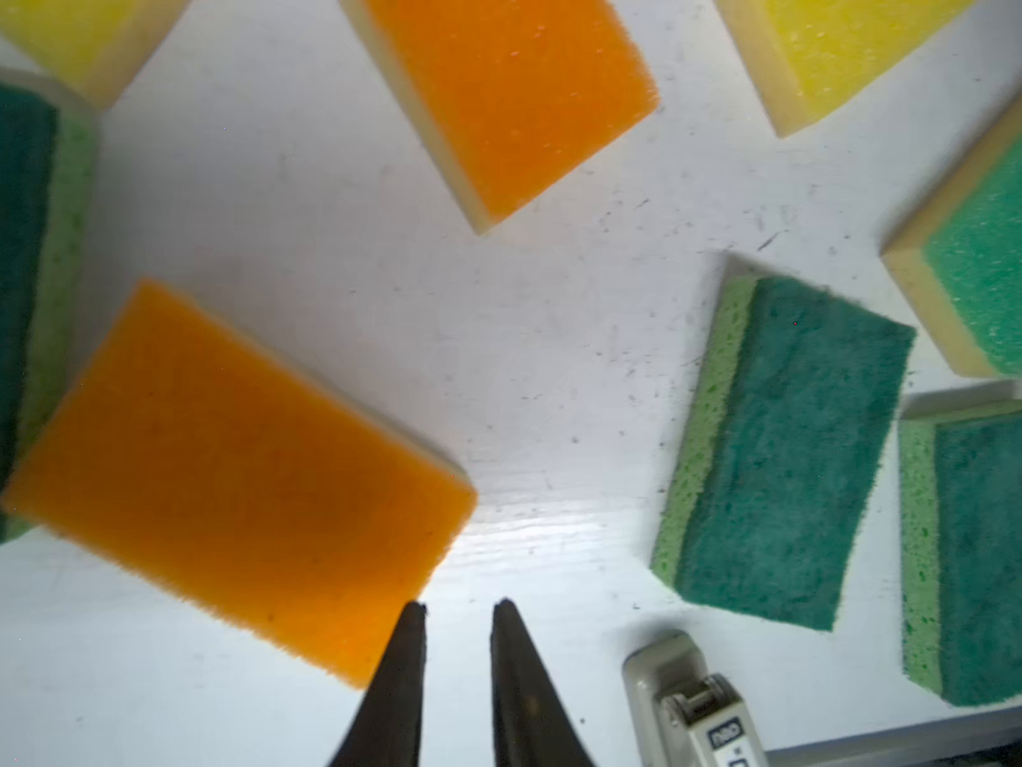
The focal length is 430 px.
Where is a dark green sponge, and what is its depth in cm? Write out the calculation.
Pixel: (806, 360)
Edges: (687, 426), (875, 475)
Apparent size = sqrt((875 - 687)^2 + (475 - 426)^2) = 194 px
True size: about 7.2 cm
Distance = focal length * true size / apparent size = 430 * 7.2 / 194 = 16.0 cm
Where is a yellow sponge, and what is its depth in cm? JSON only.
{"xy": [819, 49], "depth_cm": 15.1}
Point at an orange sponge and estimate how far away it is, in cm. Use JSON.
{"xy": [197, 464], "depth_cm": 11.6}
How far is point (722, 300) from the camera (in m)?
0.169
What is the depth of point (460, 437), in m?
0.157
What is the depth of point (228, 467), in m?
0.118
